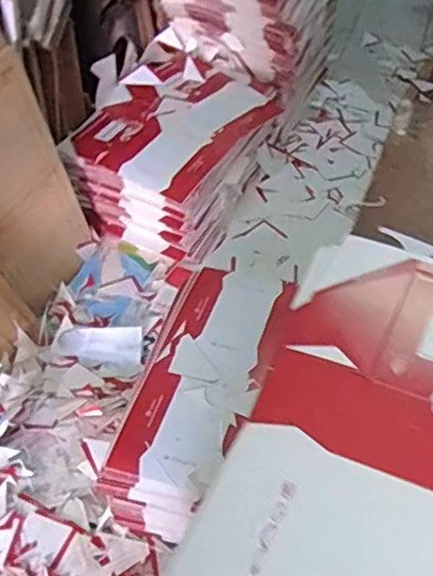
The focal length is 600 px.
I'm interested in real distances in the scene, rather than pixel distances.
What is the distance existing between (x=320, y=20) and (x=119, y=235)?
0.94 meters

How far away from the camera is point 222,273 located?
54.95 inches

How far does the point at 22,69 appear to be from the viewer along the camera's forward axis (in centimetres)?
143.8

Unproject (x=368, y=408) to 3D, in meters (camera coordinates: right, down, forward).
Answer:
(0.106, 0.084, 0.408)

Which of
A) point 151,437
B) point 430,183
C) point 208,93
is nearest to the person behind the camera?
point 430,183

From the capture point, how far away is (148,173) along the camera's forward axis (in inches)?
67.29

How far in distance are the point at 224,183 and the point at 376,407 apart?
1381 mm

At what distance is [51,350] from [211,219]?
557 millimetres

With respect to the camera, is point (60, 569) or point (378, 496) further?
point (60, 569)

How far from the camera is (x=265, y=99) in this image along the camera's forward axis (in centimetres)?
183.5

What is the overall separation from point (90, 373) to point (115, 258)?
40.9 cm

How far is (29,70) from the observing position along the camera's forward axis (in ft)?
4.72

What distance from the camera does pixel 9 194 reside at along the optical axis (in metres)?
1.45

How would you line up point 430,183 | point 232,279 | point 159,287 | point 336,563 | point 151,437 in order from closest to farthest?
point 336,563 → point 430,183 → point 151,437 → point 232,279 → point 159,287

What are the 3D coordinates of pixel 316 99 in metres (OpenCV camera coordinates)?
(0.363, -0.671, 2.222)

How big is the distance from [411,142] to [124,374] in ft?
2.98

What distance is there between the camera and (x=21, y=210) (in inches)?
58.52

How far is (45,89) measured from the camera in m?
1.50

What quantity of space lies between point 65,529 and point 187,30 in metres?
1.49

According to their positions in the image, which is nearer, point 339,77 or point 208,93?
point 208,93

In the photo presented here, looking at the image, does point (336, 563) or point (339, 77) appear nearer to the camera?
point (336, 563)

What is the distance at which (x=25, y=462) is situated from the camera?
4.107 ft

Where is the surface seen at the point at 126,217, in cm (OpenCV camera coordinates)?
(-24.4, -18.9, 171.6)
